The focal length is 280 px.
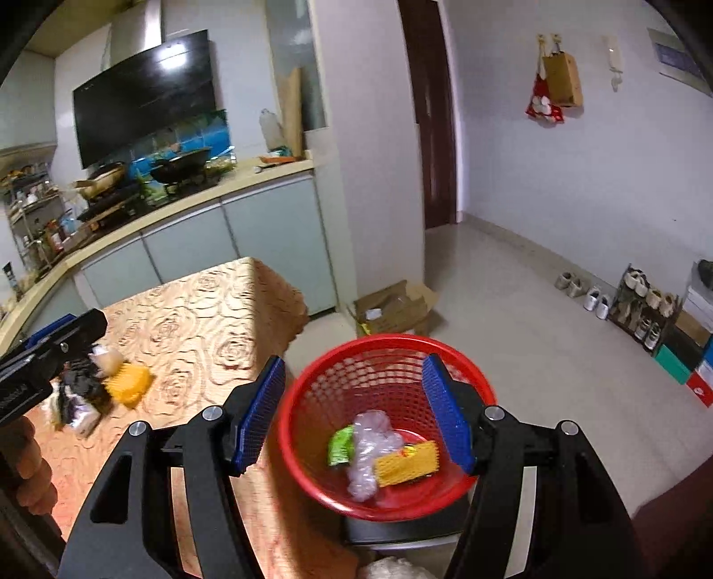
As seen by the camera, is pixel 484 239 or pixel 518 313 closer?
pixel 518 313

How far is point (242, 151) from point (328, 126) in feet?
2.733

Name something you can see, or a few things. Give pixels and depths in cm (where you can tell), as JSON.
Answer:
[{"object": "green wrapper", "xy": [340, 447], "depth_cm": 29.3}, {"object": "yellow foam net", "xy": [407, 462]}, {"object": "red basket", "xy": [387, 352], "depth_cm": 31.9}]

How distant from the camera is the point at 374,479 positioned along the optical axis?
0.943 feet

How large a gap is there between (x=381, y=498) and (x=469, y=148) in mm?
2274

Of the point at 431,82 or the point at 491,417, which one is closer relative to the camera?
the point at 491,417

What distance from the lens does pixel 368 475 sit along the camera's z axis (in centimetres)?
29.3

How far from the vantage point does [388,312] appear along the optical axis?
1058 millimetres

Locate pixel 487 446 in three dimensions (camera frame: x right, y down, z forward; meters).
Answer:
(0.038, 0.044, 0.063)

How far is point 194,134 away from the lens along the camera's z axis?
1.128 meters

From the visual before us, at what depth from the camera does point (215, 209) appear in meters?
0.925

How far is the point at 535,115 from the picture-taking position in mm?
1129

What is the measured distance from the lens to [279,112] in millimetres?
1260

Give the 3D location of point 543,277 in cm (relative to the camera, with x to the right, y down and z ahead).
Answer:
(119.6, -9.5, 143.3)

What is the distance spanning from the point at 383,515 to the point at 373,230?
35.46 inches

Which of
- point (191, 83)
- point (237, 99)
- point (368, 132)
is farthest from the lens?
point (237, 99)

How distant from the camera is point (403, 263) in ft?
3.607

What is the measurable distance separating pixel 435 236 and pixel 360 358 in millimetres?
1934
